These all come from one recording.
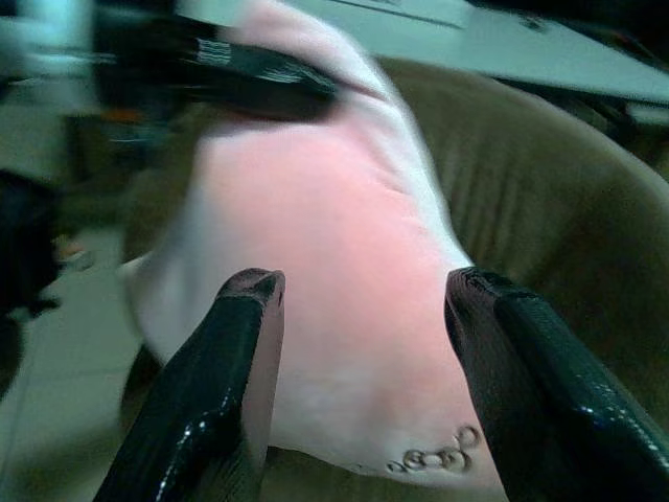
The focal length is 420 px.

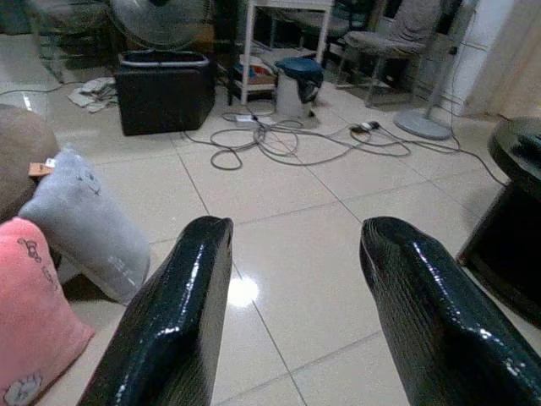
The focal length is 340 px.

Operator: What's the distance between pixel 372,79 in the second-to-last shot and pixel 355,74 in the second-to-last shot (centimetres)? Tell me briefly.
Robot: Around 1.2 cm, point to point.
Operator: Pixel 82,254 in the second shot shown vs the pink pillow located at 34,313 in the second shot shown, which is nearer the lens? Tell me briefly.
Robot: The pink pillow located at 34,313 in the second shot shown.
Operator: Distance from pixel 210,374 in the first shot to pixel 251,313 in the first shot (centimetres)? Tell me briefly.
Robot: About 1.4 cm apart.
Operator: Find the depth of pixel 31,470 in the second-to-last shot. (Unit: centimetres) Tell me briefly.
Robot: It's 83.3 cm away.
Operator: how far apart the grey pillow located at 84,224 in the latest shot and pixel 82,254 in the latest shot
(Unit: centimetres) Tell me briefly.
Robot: Approximately 6.8 cm.
